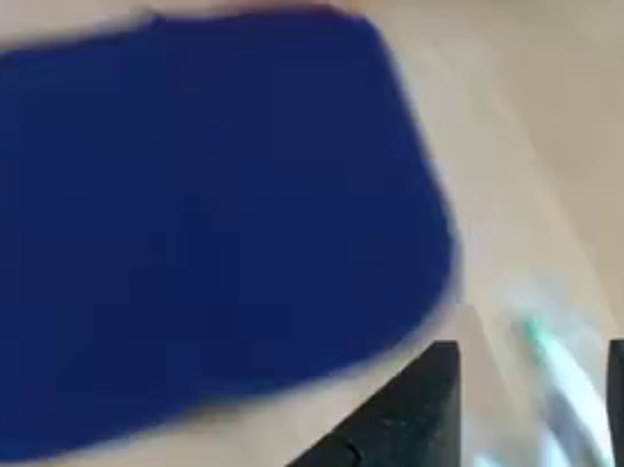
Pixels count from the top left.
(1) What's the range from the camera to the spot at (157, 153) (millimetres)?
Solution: 301 millimetres
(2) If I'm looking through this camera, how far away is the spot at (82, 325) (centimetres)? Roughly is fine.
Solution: 26 centimetres
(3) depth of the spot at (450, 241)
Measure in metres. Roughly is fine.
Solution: 0.26 metres
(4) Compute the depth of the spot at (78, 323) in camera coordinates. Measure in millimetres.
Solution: 260 millimetres
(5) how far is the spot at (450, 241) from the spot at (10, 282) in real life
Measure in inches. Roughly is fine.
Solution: 6 inches
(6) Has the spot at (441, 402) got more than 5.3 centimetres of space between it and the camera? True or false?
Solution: true
